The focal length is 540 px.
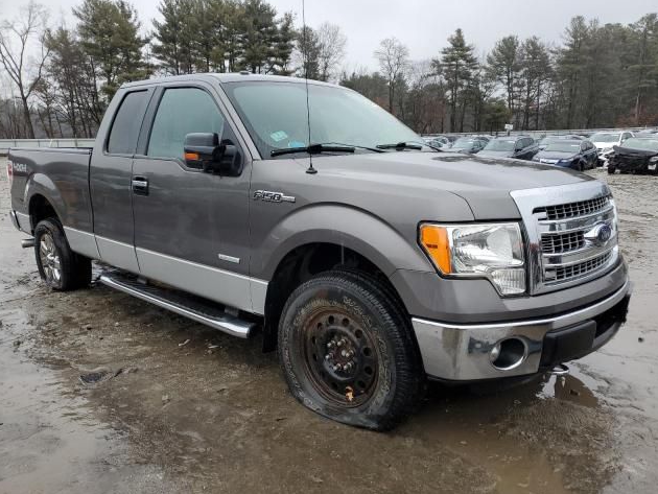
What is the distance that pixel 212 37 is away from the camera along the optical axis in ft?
162

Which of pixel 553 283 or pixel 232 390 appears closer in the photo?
pixel 553 283

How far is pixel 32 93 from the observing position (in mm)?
59736

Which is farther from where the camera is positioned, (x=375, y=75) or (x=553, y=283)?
(x=375, y=75)

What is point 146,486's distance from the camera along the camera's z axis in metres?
2.58

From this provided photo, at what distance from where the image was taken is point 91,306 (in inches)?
211

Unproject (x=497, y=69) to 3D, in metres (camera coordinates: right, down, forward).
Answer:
(23.49, -24.73, 75.02)

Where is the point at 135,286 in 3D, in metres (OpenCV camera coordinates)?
(-1.62, 0.33, 4.50)

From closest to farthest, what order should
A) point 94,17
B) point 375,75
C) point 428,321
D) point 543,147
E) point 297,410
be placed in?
point 428,321 < point 297,410 < point 543,147 < point 94,17 < point 375,75

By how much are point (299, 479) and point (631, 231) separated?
345 inches

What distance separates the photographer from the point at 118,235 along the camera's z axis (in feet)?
14.7

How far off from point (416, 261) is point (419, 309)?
9.2 inches

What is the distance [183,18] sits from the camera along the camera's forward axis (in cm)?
5046

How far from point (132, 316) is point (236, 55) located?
4686cm

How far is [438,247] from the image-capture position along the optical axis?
8.32 feet

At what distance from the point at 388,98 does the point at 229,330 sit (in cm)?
7408

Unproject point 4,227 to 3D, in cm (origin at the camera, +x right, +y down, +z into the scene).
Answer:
(-606, -37, 1007)

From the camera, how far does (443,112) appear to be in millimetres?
74393

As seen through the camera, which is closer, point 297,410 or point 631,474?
point 631,474

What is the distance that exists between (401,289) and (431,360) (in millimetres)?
373

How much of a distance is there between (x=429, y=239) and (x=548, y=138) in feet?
104

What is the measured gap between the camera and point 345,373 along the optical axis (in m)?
3.08

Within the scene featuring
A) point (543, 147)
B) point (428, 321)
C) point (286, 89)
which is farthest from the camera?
point (543, 147)
